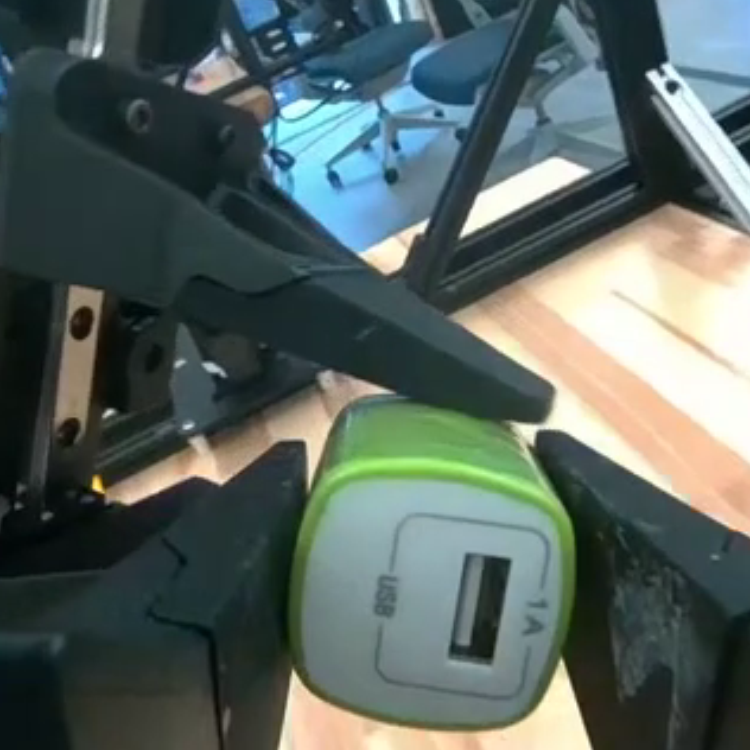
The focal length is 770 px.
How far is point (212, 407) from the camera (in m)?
0.577
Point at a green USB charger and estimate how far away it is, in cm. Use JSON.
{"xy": [435, 542], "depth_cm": 7.8}
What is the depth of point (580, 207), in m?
0.632
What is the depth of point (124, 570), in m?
0.067
